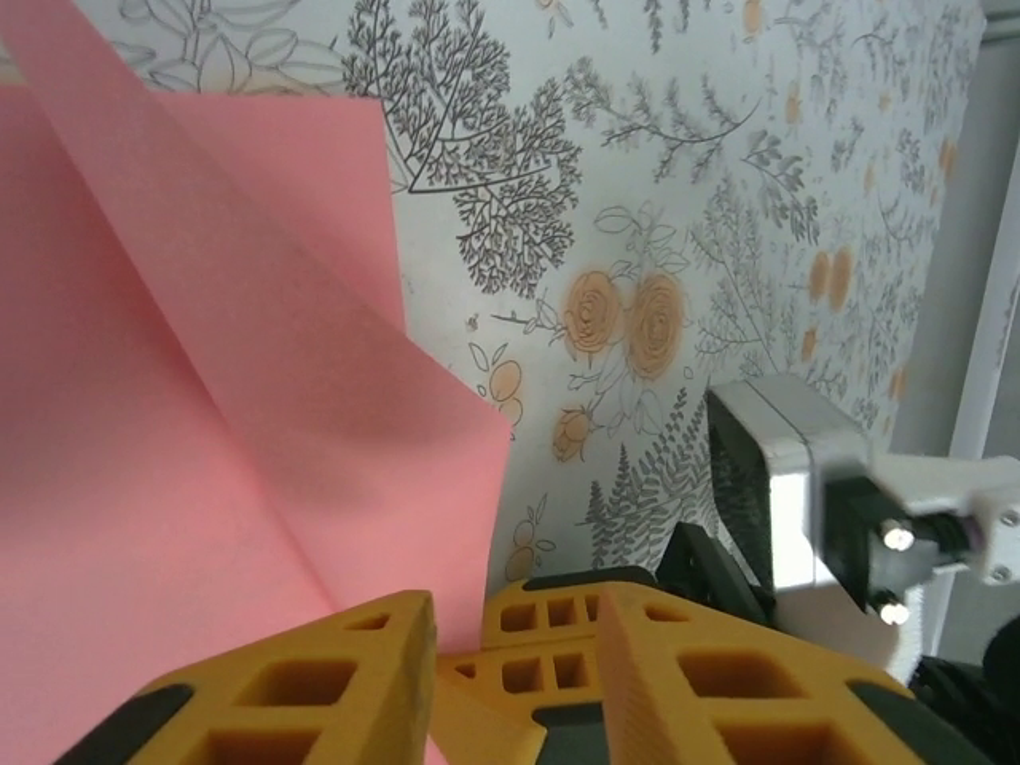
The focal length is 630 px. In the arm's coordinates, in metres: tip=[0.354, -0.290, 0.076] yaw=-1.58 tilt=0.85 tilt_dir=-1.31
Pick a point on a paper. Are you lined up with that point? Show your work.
Paper: pixel (192, 400)
Where the gripper would land if lowered straight down: (322, 514)
Error right in the picture ≈ -0.019 m
Error up in the picture ≈ 0.027 m
Picture right, in the arm's axes = (cos(yaw), sin(yaw)) = (cos(-1.58), sin(-1.58)) = (-0.009, -1.000)
Picture up, in the arm's axes = (-sin(yaw), cos(yaw)) = (1.000, -0.009)
Move = error right * picture right + error up * picture up = -0.019 * (-0.009, -1.000) + 0.027 * (1.000, -0.009) = (0.027, 0.019) m
Target = tip + move = (0.354, -0.290) + (0.027, 0.019) = (0.381, -0.271) m
Distance to move = sqrt(0.027^2 + 0.019^2) = 0.033 m
Lined up (within 0.02 m)? 0.033 >= 0.02, so no
